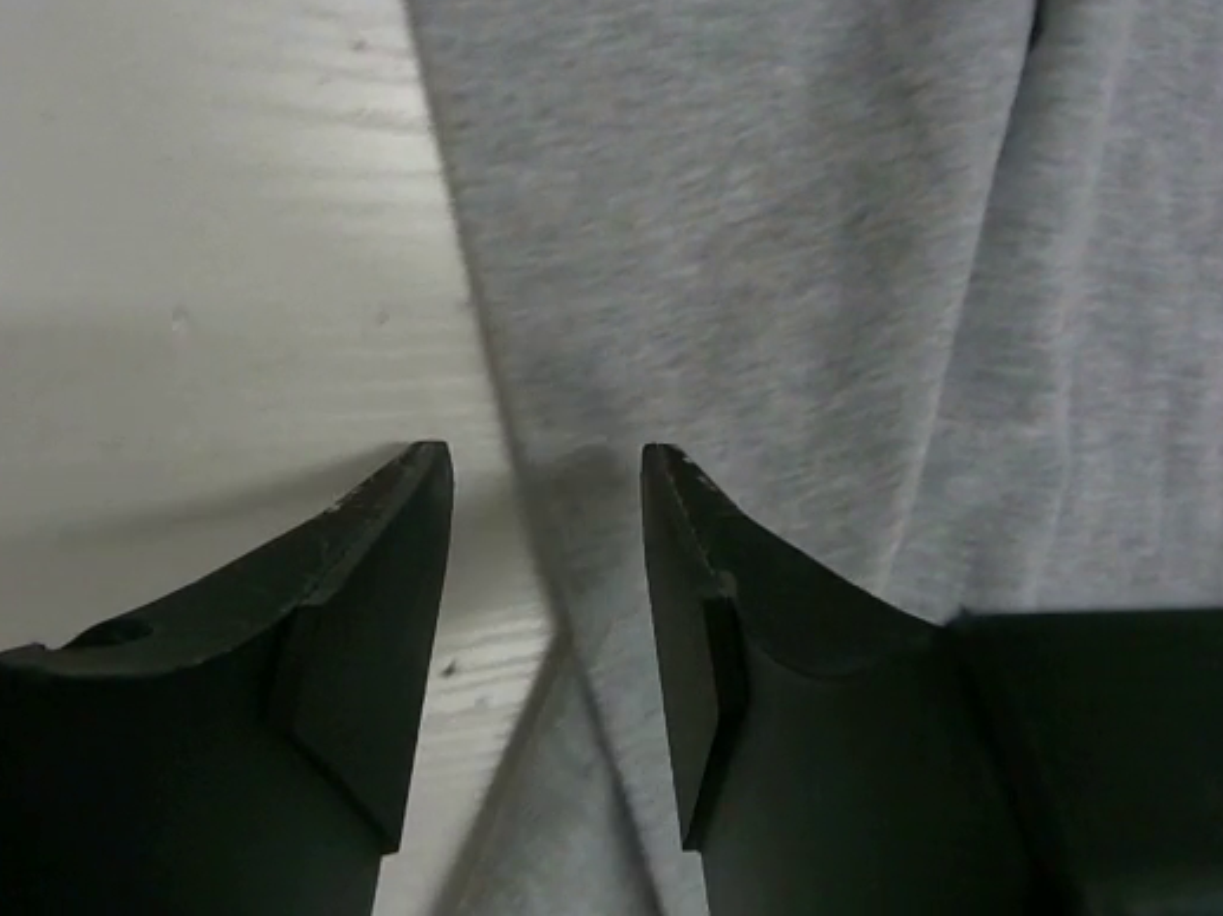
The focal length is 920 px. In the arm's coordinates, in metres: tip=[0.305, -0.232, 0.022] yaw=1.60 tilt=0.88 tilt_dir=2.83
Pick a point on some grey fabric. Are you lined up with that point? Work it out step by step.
Grey fabric: at (888, 119)
Where the gripper would land if it went straight down: (519, 454)
Error right in the image: about 0.075 m
Error up in the image: about 0.062 m
Image right, in the arm's axes = (cos(yaw), sin(yaw)) = (cos(1.60), sin(1.60)) = (-0.029, 1.000)
Image up, in the arm's axes = (-sin(yaw), cos(yaw)) = (-1.000, -0.029)
Move = error right * image right + error up * image up = 0.075 * (-0.029, 1.000) + 0.062 * (-1.000, -0.029) = (-0.064, 0.073) m
Target = tip + move = (0.305, -0.232) + (-0.064, 0.073) = (0.241, -0.159) m
Distance to move = sqrt((-0.064)^2 + 0.073^2) = 0.097 m
Lined up (within 0.02 m)? 0.097 >= 0.02, so no
